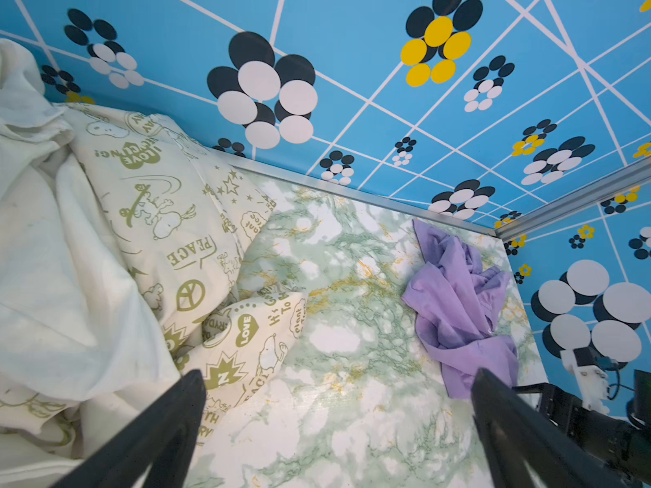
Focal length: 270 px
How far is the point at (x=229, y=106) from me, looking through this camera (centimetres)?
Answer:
Around 39.5 cm.
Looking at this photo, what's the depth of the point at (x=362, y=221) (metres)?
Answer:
Maybe 0.531 m.
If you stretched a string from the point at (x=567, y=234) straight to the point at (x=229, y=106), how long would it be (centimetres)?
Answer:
81.3 cm or so.
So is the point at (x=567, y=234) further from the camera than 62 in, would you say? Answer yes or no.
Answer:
no
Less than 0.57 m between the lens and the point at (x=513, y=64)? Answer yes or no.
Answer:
yes
